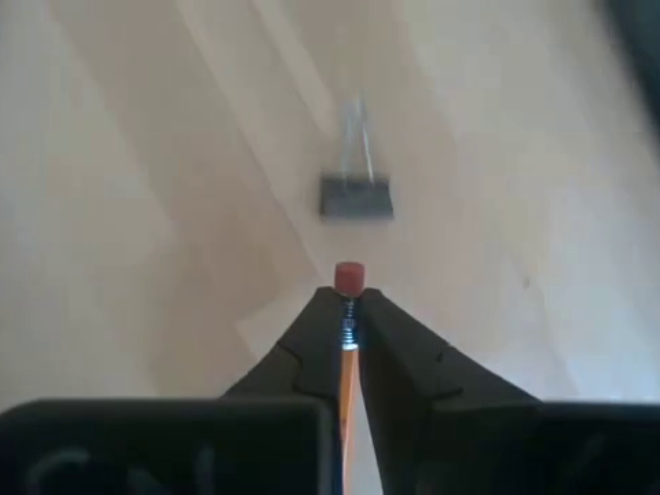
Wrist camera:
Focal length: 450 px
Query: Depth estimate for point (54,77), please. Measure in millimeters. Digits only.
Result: 195
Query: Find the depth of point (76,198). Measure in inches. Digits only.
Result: 7.9
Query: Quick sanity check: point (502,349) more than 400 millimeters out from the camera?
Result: no
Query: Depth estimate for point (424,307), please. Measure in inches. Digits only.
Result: 9.4
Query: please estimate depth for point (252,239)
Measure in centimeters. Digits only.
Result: 21.9
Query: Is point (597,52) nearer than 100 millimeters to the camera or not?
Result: no
